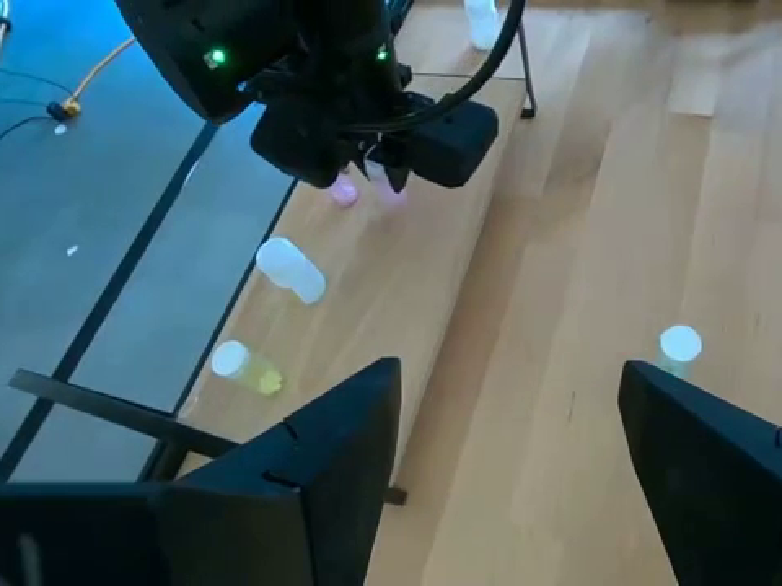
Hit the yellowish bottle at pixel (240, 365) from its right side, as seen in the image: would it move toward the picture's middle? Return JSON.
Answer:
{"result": "no"}
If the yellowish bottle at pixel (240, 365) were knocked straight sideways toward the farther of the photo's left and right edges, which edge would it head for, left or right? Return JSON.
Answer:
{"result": "right"}
